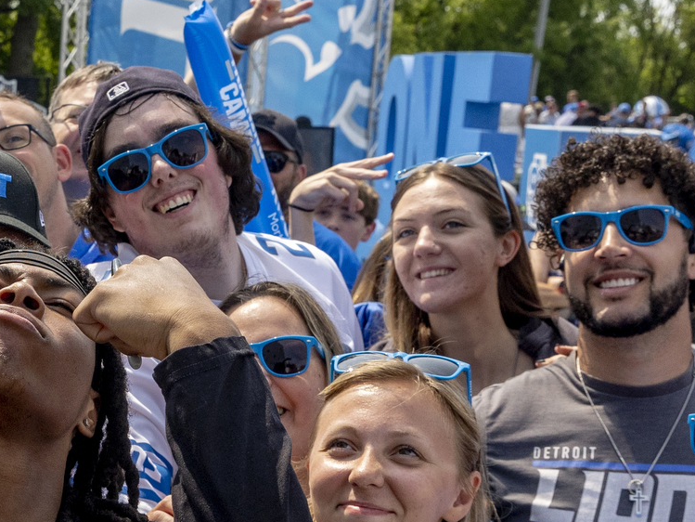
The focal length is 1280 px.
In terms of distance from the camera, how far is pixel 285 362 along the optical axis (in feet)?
8.86

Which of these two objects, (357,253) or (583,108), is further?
(583,108)

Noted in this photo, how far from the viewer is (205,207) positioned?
334cm

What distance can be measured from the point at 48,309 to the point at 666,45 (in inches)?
2059

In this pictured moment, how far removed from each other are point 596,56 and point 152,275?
140ft

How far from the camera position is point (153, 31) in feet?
37.6

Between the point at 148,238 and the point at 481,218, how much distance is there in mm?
946

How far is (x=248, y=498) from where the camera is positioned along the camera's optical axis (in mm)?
1478

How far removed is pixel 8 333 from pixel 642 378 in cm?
177

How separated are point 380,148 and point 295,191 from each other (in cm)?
665

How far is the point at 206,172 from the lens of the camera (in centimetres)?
336

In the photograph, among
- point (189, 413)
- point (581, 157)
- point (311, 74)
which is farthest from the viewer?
point (311, 74)

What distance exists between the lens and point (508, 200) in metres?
3.91

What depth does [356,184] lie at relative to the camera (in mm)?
5302

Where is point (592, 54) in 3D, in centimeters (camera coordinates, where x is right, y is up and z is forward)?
(787, 671, 4279)

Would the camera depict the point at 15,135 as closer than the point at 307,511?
No

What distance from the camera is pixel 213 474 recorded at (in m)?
1.48

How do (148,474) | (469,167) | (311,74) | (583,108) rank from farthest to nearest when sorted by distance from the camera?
(583,108)
(311,74)
(469,167)
(148,474)

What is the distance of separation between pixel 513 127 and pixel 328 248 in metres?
6.84

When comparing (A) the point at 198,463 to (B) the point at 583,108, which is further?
(B) the point at 583,108

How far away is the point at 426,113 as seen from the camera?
9822mm

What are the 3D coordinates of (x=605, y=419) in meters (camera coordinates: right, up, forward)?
(0.58, -0.36, 2.97)

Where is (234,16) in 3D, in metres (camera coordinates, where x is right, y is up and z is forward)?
(-0.98, 2.10, 10.99)
